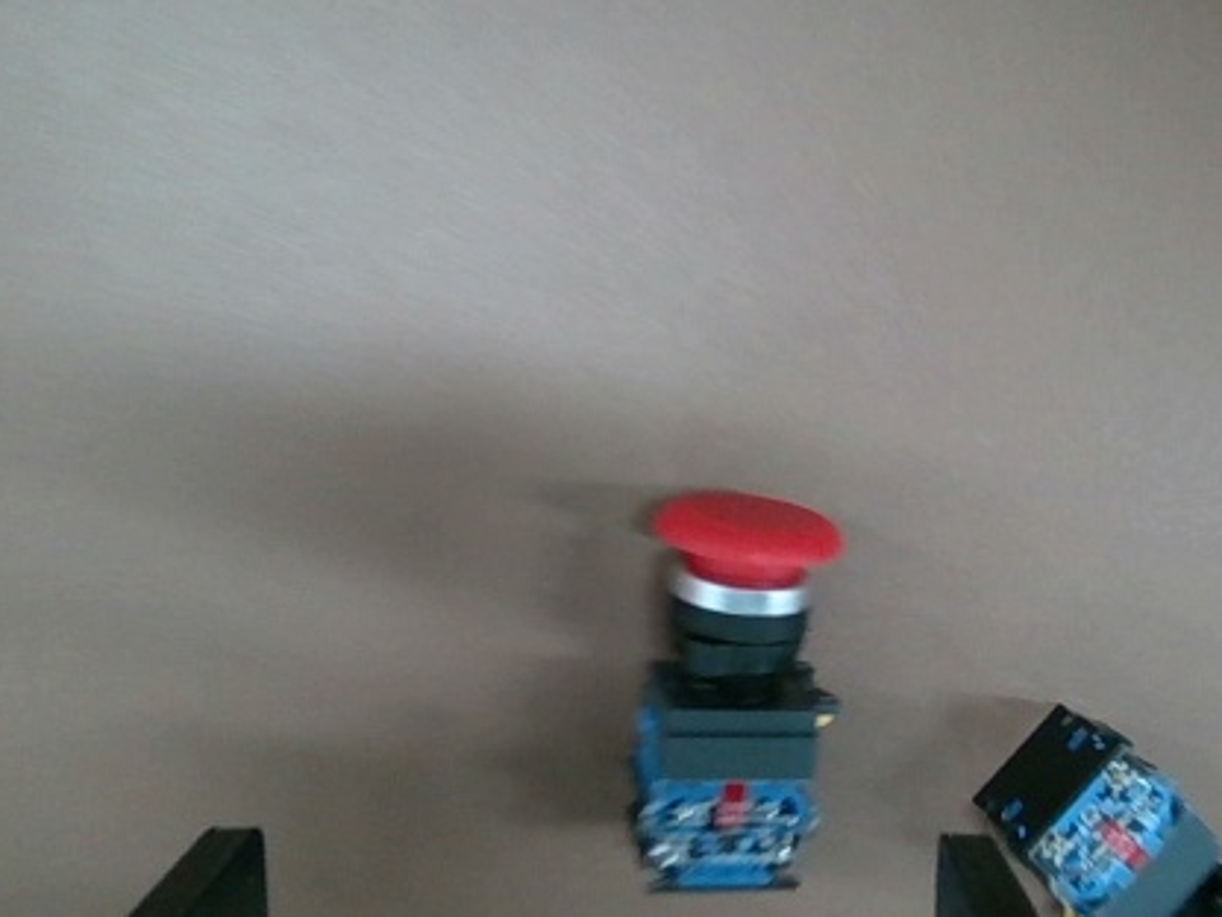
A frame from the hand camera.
The picture puts the red button at x=741, y=539 at a depth of 24 cm.
Taking its longest dimension, the red button at x=741, y=539 measures about 4 cm.
